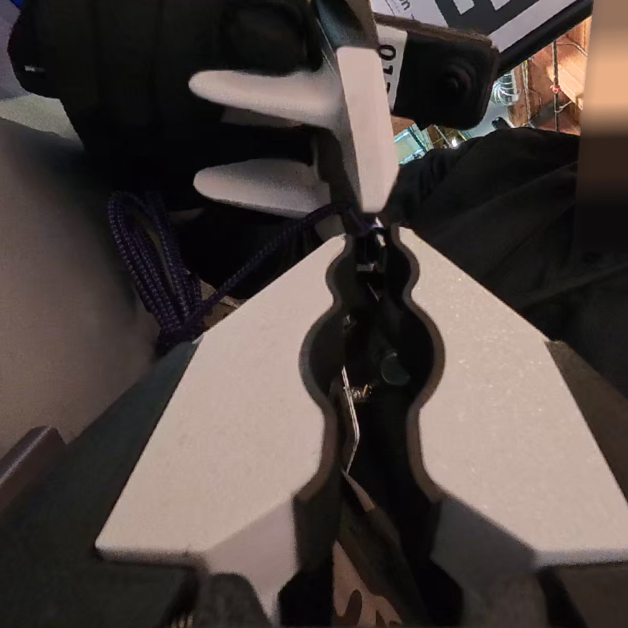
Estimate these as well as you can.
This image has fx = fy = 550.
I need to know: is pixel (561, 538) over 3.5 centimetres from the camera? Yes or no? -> yes
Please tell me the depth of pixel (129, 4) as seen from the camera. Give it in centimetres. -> 19.3 centimetres
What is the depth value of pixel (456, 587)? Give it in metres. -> 0.367 metres
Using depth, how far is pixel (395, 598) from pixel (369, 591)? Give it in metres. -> 0.025 metres
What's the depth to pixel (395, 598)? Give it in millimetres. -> 370 millimetres
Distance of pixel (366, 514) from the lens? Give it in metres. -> 0.406 metres
